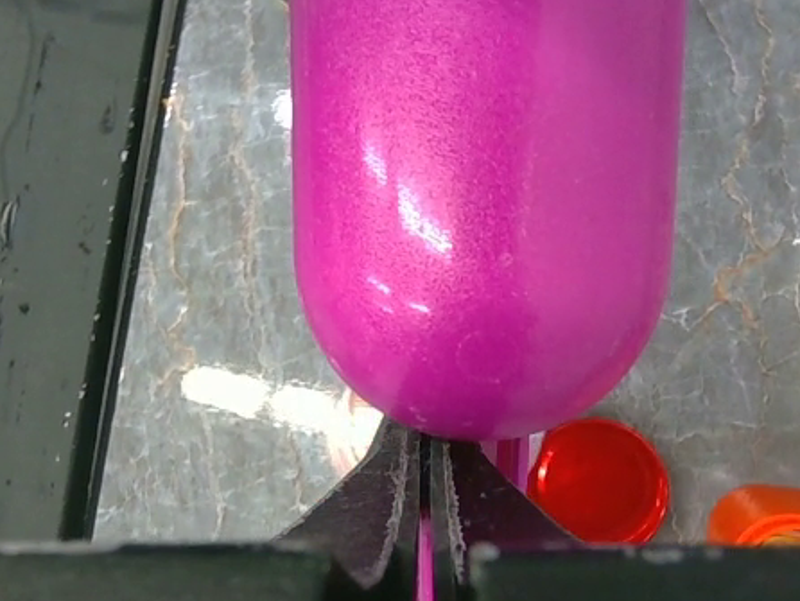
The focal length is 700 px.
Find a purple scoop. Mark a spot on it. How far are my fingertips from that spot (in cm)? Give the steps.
Where the fingertips would meet: pixel (429, 426), depth: about 14.9 cm
Purple scoop: pixel (486, 47), depth: about 8.1 cm
Ahead = object depth - fingertip depth = 8.1 - 14.9 = -6.8 cm
Right of the fingertips: about 0.8 cm
Down from the fingertips: about -5.3 cm
Total distance = sqrt(ahead^2 + right^2 + down^2) = sqrt((-6.8)^2 + 0.8^2 + (-5.3)^2) = 8.7 cm
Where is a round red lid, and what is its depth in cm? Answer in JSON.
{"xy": [598, 479], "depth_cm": 32.6}
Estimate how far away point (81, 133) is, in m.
0.388
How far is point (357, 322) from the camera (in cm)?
9.4
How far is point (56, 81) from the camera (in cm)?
39.1
